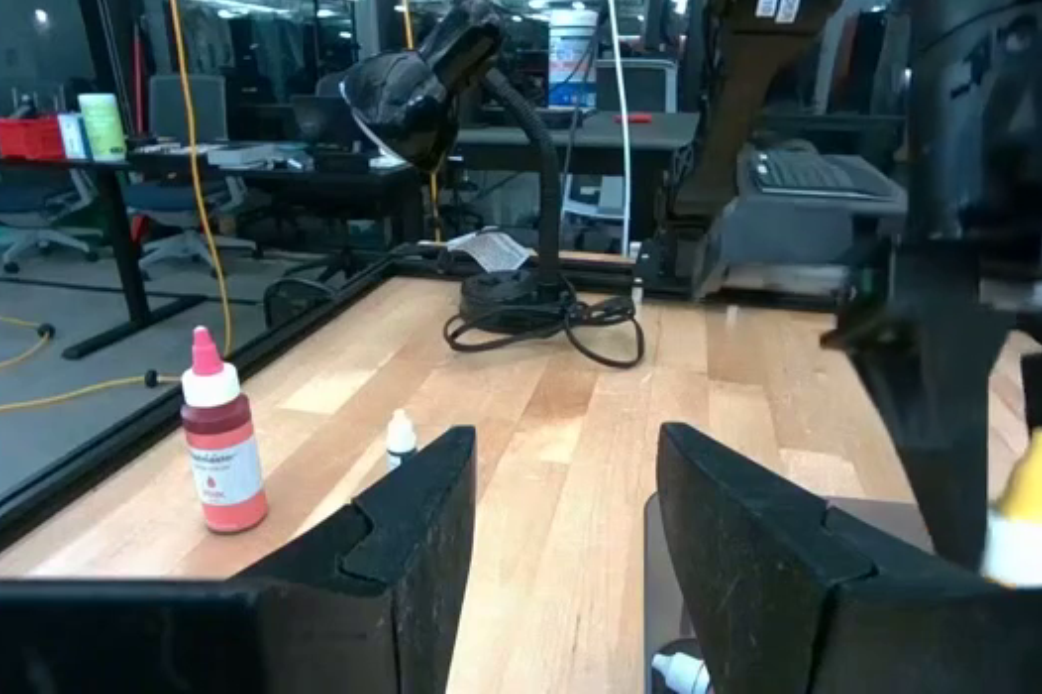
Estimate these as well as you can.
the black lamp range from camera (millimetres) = 609
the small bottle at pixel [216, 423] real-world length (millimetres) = 118
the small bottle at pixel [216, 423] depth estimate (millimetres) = 340
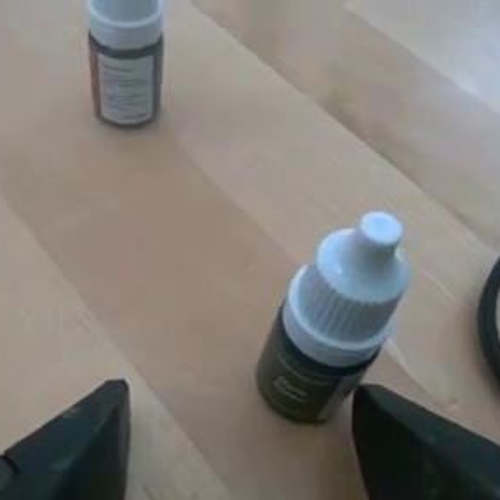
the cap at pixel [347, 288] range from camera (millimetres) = 77
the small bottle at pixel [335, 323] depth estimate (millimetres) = 81
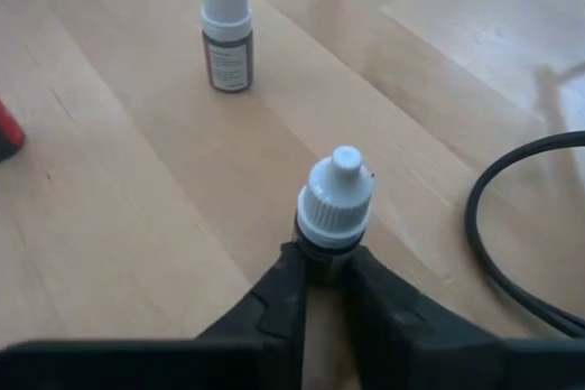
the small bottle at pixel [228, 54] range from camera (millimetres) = 129
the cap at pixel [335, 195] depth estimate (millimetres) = 79
